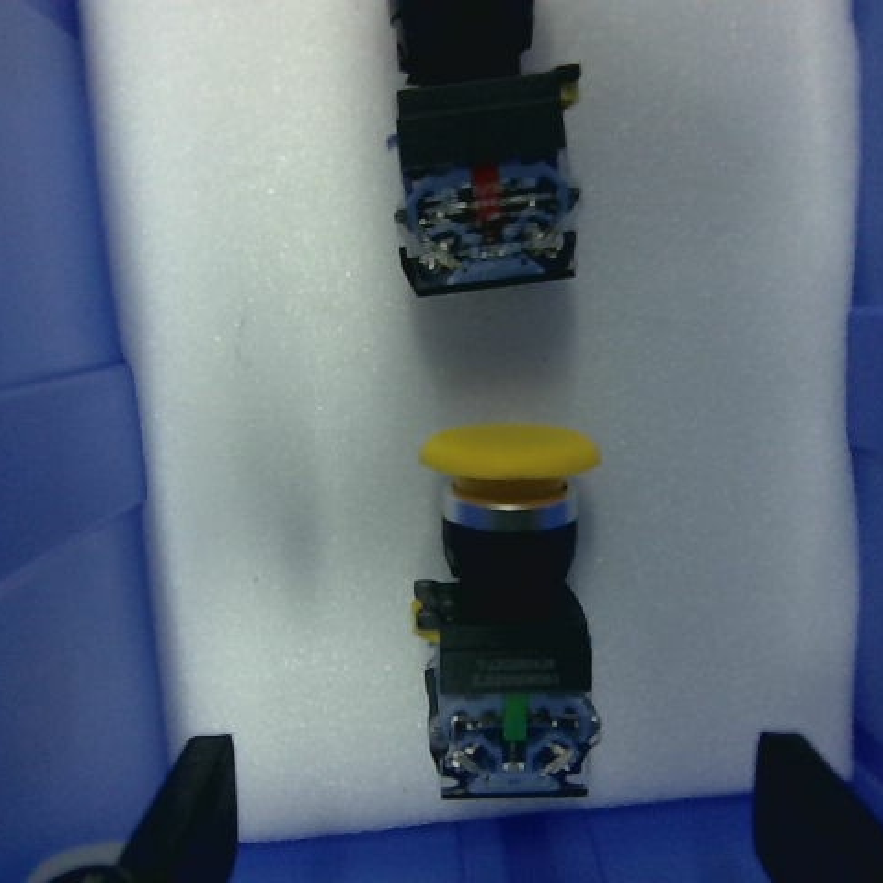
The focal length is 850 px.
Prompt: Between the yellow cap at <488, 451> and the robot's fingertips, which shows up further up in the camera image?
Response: The yellow cap at <488, 451>.

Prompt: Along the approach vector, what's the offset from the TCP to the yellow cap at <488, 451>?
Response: 2.9 cm.

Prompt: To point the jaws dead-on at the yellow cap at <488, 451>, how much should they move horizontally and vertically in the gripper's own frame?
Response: 0.1 cm to the left, then 5.3 cm up.

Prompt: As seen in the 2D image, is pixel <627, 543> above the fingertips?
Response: Yes.

